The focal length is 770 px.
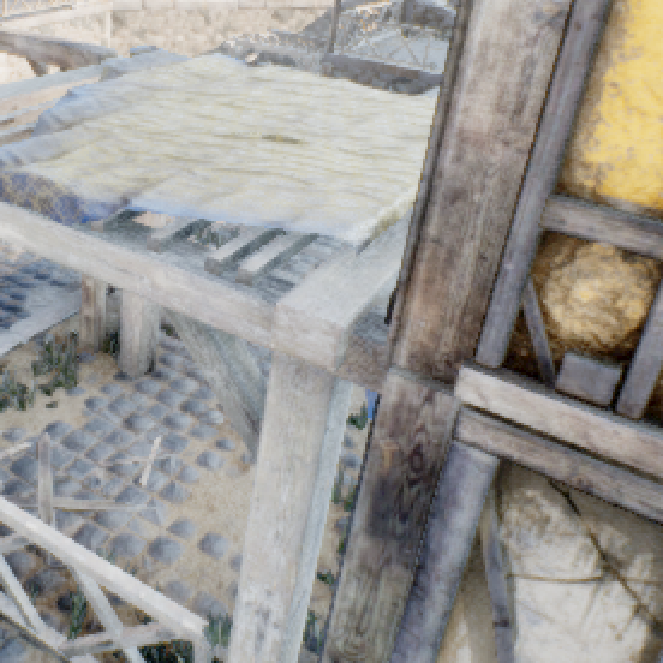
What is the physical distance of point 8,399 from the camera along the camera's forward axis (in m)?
6.49

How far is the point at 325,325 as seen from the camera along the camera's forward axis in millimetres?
2687

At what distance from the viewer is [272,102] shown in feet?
15.7

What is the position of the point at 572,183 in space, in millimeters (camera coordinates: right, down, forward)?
(623, -407, 2170)

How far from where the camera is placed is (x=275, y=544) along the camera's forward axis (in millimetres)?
3366

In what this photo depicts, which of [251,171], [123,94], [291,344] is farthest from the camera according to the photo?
[123,94]

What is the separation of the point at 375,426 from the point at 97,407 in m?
4.70

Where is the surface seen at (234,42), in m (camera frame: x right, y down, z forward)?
(-3.21, -9.53, 24.17)

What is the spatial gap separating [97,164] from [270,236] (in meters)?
0.93

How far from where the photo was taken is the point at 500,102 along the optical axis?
2.14 meters

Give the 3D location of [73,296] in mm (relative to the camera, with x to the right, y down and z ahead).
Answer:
(-2889, -390, 8213)

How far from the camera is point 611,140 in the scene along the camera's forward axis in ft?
6.85

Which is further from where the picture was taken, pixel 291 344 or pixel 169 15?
pixel 169 15

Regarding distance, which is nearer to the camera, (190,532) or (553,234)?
(553,234)

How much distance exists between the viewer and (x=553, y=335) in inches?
93.5

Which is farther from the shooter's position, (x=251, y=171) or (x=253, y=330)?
(x=251, y=171)

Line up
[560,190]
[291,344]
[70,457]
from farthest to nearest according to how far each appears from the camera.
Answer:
1. [70,457]
2. [291,344]
3. [560,190]

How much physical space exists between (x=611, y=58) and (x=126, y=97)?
322cm

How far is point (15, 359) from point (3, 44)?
2989 mm

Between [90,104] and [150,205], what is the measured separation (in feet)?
5.13

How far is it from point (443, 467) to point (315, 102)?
299 centimetres

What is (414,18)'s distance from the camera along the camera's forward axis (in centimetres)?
2829

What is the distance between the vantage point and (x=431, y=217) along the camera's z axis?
236 centimetres
